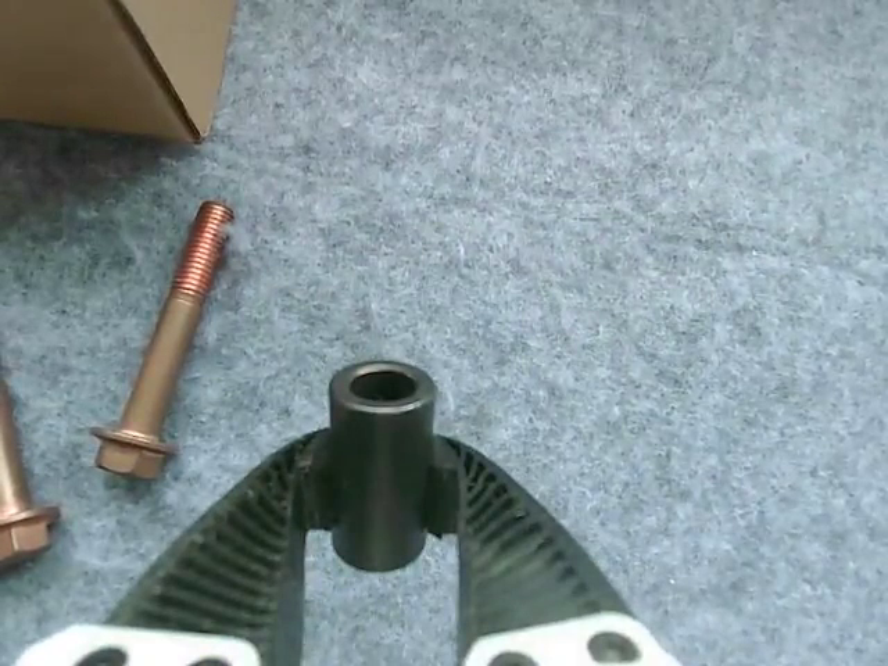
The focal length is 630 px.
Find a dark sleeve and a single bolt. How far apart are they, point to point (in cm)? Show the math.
Dark sleeve: at (382, 418), depth ≈ 10.2 cm
Single bolt: at (174, 335), depth ≈ 16.3 cm
Offset across the image ≈ 6.0 cm
Depth offset = 16.3 - 10.2 = 6.1 cm
Total distance = sqrt(offset across the image^2 + depth offset^2) = sqrt(6.0^2 + 6.1^2) = 8.6 cm
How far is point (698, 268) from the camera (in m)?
0.18
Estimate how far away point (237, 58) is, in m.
0.19
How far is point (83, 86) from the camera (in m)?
0.16
